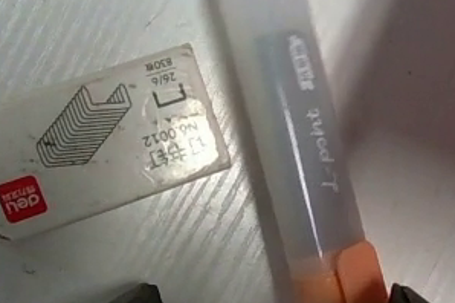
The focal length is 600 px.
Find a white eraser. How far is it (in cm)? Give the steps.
Location: (89, 144)
Edges: (68, 82), (113, 208)
Apparent size = √((113 - 68)² + (208 - 82)²) = 134 px
Real size ≈ 2.8 cm
Distance = focal length × real size / apparent size = 600 × 2.8 / 134 = 12.5 cm
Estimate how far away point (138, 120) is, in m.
0.132
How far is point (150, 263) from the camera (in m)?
0.150
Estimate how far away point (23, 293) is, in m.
0.142
